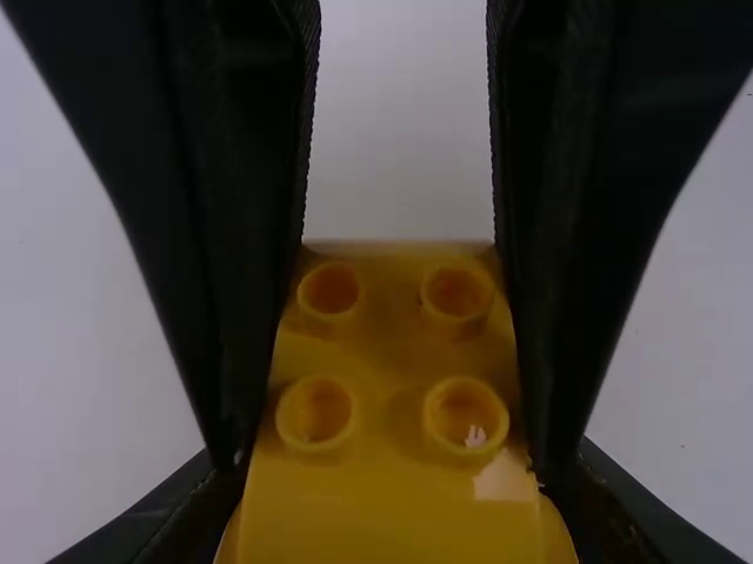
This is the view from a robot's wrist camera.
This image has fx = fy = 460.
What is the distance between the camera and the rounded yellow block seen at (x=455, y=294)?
approx. 7.0 centimetres
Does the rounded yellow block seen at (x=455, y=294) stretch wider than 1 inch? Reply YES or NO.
NO
